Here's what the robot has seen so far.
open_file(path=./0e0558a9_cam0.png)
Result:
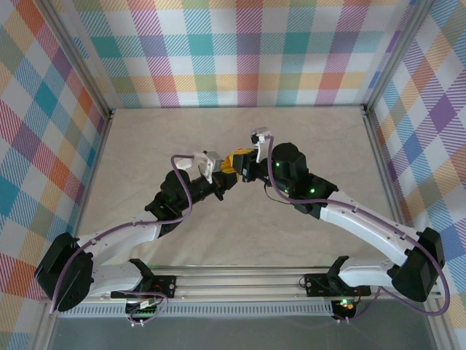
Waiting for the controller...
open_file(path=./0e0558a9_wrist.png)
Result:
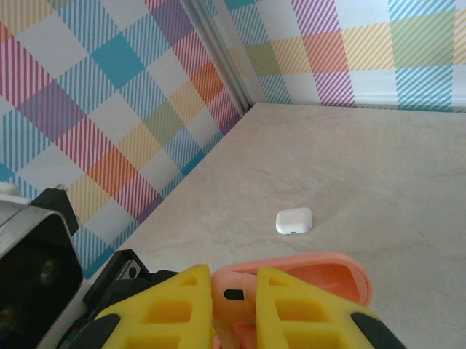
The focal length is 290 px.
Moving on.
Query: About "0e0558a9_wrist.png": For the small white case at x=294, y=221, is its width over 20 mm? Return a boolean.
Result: True
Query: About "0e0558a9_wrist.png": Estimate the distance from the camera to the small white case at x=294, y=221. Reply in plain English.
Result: Looks like 459 mm.
